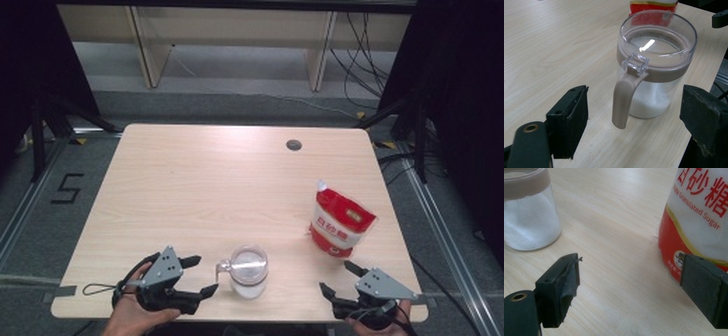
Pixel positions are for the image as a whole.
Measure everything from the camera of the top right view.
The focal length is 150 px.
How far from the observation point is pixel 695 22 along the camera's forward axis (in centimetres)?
39.7

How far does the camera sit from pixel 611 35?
0.338m

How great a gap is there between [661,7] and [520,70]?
0.291 metres

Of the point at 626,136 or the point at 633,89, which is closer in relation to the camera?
the point at 633,89

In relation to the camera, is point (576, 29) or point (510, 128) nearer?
point (510, 128)

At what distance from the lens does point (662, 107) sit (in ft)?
0.643

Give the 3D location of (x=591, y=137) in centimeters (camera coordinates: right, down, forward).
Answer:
(-2.9, 6.6, 18.7)

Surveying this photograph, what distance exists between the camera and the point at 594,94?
0.753 feet

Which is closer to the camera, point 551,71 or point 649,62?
point 649,62

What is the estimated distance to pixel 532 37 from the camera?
0.320 meters

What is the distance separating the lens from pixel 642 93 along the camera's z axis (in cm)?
16.7

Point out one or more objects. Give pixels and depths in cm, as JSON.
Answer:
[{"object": "jar", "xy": [654, 63], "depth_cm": 13.8}]

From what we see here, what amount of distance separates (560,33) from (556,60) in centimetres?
9.1

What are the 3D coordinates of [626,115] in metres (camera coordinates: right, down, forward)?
(0.011, 0.032, 0.151)

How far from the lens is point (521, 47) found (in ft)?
0.968

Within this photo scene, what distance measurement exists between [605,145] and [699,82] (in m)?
0.188

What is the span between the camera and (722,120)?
0.210ft
